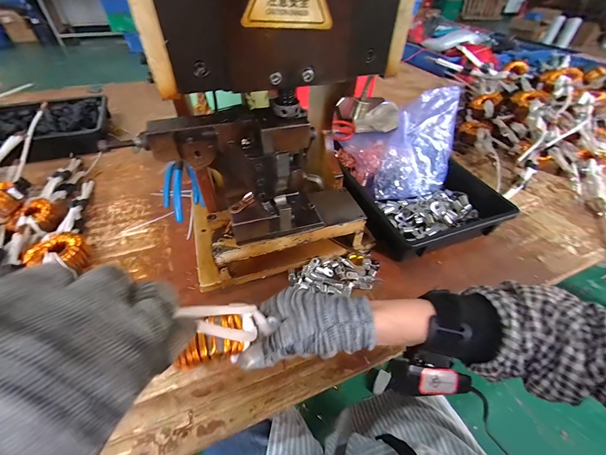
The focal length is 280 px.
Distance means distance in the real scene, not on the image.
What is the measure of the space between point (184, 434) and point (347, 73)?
0.427 m

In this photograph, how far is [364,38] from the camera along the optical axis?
26.4 centimetres

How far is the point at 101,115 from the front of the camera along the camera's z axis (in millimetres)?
715

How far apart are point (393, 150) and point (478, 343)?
1.471 feet

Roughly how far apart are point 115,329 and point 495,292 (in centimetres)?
30.0

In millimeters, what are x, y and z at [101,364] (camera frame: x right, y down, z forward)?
(-66, 45, 90)

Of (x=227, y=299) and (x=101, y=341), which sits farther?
(x=227, y=299)

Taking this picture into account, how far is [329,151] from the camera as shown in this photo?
0.494 meters

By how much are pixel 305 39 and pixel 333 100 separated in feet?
0.670

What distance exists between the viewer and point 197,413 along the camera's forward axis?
0.323m

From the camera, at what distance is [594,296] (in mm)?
1293

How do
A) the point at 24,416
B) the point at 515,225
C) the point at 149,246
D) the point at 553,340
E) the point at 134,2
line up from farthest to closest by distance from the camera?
1. the point at 515,225
2. the point at 149,246
3. the point at 553,340
4. the point at 134,2
5. the point at 24,416

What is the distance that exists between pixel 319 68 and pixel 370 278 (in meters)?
0.312

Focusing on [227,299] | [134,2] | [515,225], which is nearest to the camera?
[134,2]

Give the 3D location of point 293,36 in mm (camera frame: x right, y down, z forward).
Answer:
(-8, -172, 248)

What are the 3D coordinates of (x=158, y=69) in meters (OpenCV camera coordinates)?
(-0.120, -0.131, 0.229)

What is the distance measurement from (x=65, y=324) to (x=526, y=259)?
2.056ft

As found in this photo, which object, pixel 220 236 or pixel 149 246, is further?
pixel 149 246

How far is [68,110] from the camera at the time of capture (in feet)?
2.361

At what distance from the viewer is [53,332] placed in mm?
84

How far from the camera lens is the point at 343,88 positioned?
1.365ft

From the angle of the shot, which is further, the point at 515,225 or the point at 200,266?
the point at 515,225

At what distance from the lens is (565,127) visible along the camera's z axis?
676mm
